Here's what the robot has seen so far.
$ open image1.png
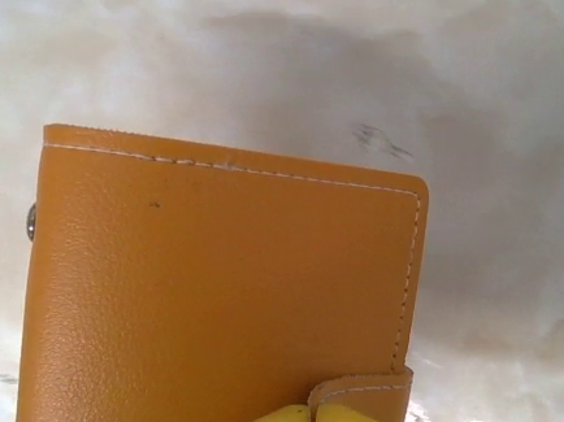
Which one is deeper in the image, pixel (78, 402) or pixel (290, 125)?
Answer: pixel (290, 125)
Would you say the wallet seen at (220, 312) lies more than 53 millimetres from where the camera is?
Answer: yes
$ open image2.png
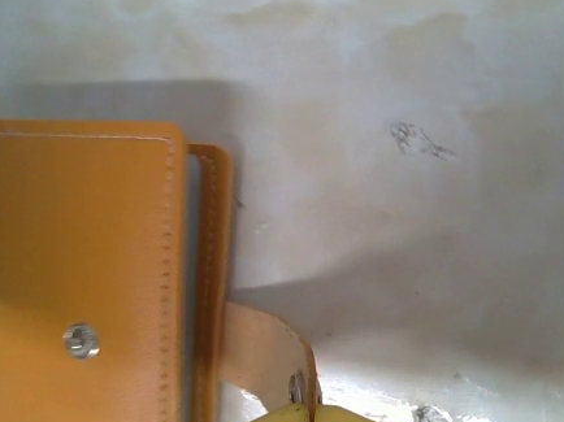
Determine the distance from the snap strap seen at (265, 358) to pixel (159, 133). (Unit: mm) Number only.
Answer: 64
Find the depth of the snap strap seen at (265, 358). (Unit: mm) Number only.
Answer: 134
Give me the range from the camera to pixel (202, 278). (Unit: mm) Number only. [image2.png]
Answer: 135
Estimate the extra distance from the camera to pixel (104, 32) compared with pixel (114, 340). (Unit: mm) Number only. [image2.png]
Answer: 22
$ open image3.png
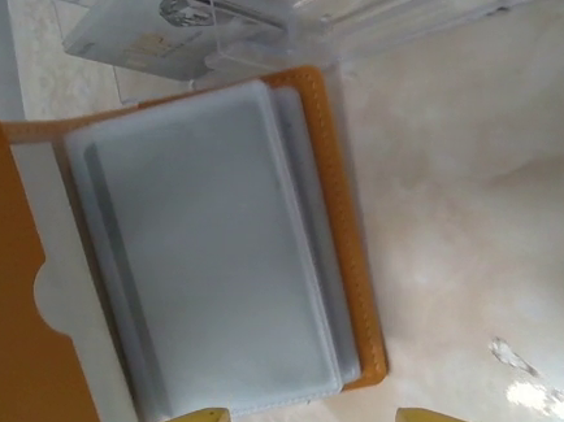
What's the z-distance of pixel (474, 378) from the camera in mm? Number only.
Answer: 134
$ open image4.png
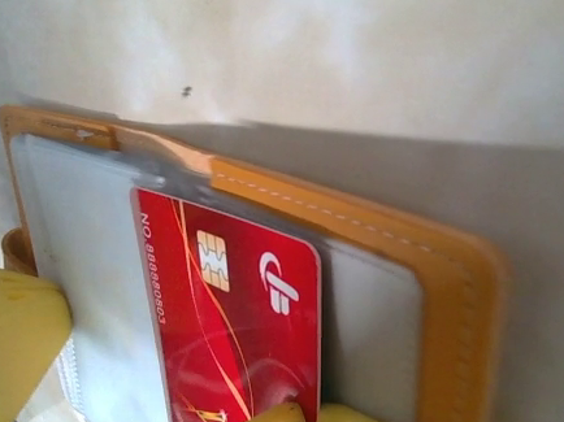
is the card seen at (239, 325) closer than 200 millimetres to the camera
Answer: yes
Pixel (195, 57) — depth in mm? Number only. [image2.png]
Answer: 136
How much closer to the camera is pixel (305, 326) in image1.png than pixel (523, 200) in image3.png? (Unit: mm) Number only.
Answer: 22
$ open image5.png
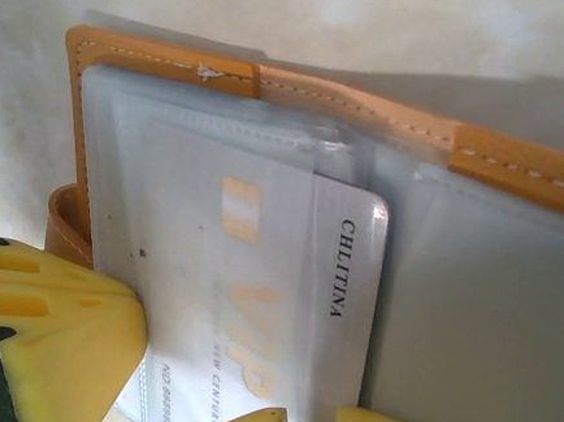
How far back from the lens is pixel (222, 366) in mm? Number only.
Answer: 108
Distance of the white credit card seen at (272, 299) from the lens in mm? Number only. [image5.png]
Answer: 92
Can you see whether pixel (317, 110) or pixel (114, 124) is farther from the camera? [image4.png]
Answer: pixel (114, 124)
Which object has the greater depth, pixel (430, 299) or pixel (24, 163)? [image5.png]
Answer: pixel (24, 163)
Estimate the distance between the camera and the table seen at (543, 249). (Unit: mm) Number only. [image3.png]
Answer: 114
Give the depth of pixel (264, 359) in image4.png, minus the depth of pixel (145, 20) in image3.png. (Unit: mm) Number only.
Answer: -84
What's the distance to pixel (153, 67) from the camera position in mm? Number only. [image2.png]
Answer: 139
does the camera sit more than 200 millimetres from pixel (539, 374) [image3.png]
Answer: no
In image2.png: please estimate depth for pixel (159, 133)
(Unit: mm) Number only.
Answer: 114
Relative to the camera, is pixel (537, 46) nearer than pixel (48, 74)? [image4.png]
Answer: yes
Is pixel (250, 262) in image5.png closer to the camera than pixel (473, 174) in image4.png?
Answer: no
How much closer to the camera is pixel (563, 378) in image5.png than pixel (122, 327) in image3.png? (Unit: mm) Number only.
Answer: 89
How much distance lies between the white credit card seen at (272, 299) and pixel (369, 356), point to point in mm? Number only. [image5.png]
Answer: 20
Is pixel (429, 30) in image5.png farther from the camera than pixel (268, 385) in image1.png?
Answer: no
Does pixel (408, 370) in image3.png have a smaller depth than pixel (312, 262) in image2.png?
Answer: no
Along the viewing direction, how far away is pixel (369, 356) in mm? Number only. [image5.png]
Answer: 83
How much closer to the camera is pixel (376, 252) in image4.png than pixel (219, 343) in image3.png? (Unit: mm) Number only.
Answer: 73
